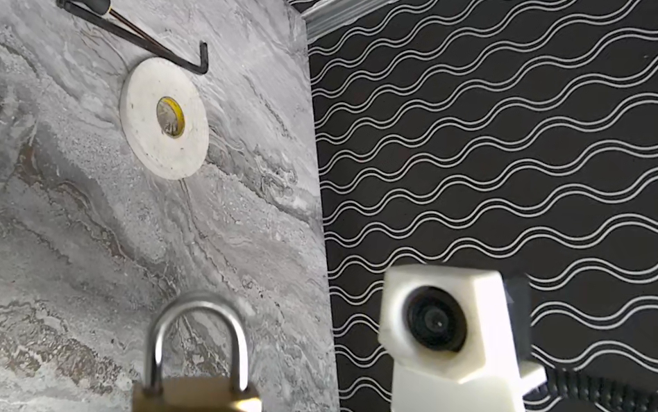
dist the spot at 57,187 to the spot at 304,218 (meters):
0.40
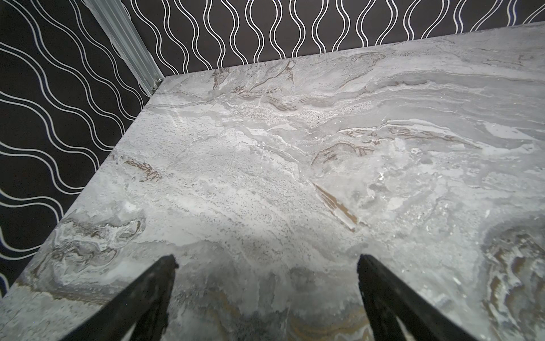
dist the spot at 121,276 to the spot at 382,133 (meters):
0.28
